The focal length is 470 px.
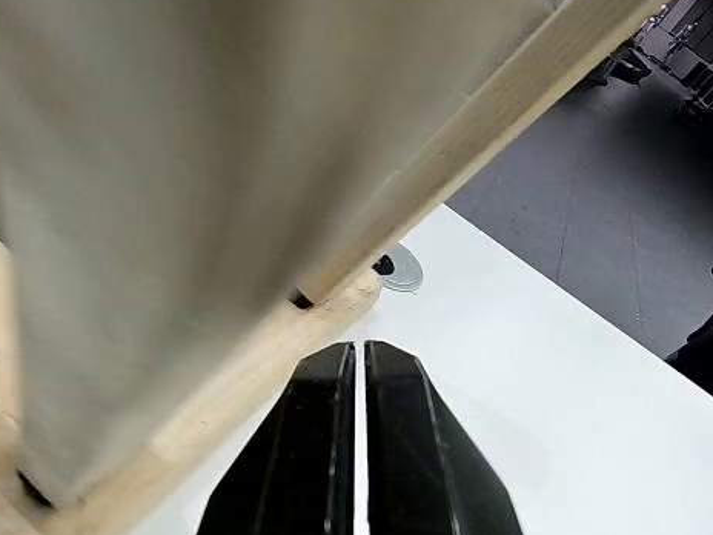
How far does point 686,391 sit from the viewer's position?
0.423 meters

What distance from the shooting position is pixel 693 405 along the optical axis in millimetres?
413

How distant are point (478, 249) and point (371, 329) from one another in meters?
0.182

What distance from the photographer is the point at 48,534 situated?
5.96 inches

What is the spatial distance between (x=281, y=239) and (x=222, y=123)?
0.017m

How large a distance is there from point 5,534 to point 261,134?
0.177 metres

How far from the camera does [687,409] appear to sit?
0.402 metres

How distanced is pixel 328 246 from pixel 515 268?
401mm

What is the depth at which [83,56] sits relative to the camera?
0.045 meters

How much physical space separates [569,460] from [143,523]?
0.256 metres

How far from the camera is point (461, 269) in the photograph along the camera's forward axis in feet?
1.308

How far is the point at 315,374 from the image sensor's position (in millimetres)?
78

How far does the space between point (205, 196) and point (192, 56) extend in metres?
0.013

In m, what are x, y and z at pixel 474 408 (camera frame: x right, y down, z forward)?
(0.076, 0.090, 0.289)

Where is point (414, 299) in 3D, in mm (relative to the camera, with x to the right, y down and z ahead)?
(42, 24, 341)

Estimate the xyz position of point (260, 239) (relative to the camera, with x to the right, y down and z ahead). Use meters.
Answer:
(-0.012, -0.003, 0.058)

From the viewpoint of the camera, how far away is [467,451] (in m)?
0.064

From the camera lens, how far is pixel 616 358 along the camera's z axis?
0.409 metres
